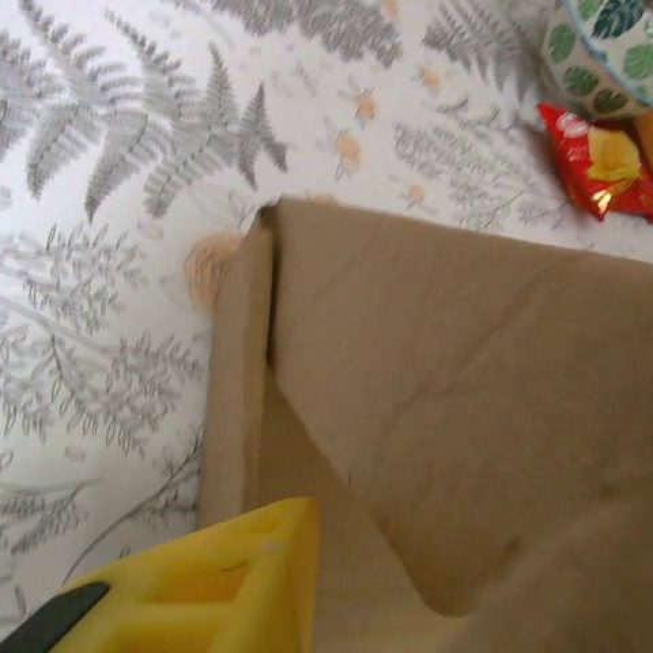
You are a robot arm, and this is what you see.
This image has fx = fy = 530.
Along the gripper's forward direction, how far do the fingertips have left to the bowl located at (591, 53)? 0.301 meters
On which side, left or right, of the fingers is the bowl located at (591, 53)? right
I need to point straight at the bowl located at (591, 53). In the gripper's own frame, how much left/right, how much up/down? 0.126 meters to the right / 0.082 meters up
